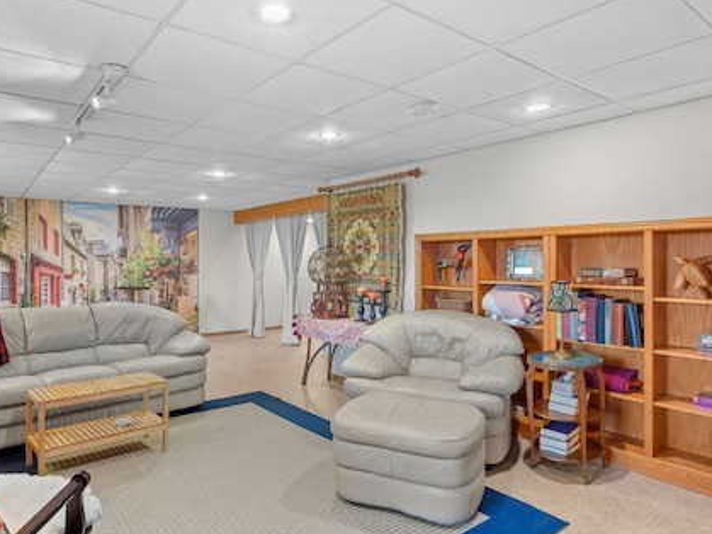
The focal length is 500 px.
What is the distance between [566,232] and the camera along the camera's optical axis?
12.3 ft

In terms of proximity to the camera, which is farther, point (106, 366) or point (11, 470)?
point (106, 366)

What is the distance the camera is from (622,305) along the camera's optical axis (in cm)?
353

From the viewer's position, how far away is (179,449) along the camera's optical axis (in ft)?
11.3

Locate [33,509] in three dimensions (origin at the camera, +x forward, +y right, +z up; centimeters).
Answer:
(155, -106, -79)

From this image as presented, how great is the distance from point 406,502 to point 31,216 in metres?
6.57

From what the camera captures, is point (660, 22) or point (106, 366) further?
point (106, 366)

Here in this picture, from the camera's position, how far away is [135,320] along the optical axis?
4.59 meters

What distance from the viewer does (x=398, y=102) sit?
10.1 feet

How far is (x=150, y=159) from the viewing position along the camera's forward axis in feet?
14.5

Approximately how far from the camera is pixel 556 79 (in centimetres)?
277

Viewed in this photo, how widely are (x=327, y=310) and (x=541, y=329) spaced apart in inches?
86.3

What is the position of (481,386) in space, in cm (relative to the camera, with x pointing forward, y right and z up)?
(333, 79, -77)

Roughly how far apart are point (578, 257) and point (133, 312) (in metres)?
3.88

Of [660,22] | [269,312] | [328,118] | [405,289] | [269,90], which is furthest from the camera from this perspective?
[269,312]

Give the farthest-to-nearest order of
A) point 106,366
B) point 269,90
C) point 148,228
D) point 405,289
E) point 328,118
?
point 148,228, point 405,289, point 106,366, point 328,118, point 269,90

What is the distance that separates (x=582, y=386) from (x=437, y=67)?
2133mm

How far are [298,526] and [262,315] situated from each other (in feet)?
19.9

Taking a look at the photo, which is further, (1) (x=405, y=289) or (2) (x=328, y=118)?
(1) (x=405, y=289)

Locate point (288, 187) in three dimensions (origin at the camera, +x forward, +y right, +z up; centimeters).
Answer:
(636, -89, 101)

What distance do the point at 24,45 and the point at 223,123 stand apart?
1.43 metres

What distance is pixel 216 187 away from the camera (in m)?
6.18

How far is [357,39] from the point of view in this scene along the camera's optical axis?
2.20 m
